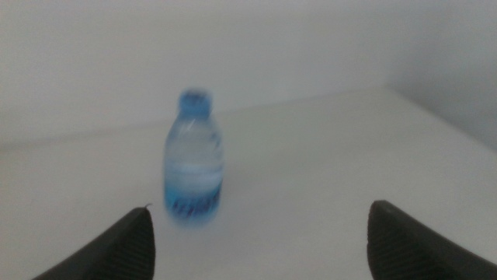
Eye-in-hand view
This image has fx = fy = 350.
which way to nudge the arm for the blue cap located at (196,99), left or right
Confirmed: left.
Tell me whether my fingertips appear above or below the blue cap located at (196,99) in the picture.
The fingertips appear below the blue cap located at (196,99) in the picture.
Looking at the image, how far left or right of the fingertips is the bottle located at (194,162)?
2.3 inches left, approximately.
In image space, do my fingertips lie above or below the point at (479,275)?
The fingertips appear above the point at (479,275) in the picture.
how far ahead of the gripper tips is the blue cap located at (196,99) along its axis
About 9.0 inches.
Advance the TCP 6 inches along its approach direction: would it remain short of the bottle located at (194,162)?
Yes.
